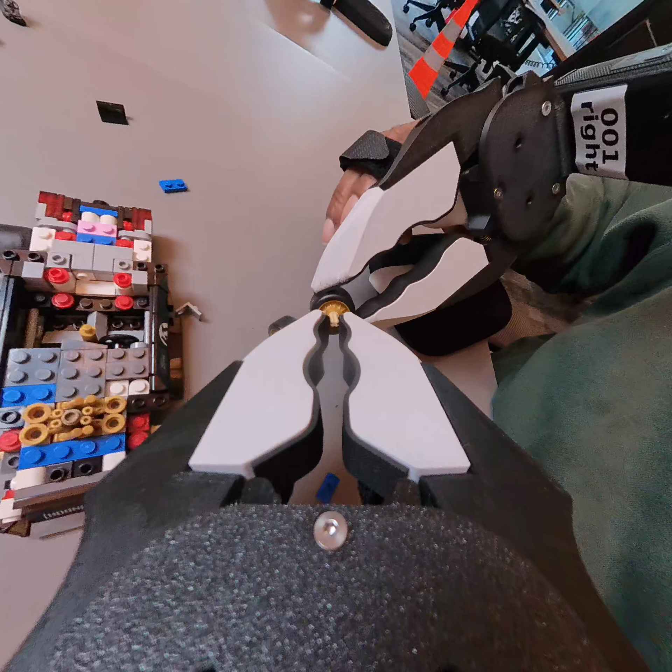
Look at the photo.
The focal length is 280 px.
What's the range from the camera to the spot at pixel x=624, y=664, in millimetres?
Its depth is about 39 millimetres.

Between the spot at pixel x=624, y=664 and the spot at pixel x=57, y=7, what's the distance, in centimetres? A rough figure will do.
Looks like 44 centimetres.

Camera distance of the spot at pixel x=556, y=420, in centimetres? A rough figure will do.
22 centimetres from the camera.

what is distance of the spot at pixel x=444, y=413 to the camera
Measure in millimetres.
Looks like 77 millimetres.

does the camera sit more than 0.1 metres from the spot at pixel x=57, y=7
Yes.

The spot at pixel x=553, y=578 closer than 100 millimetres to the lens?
Yes.

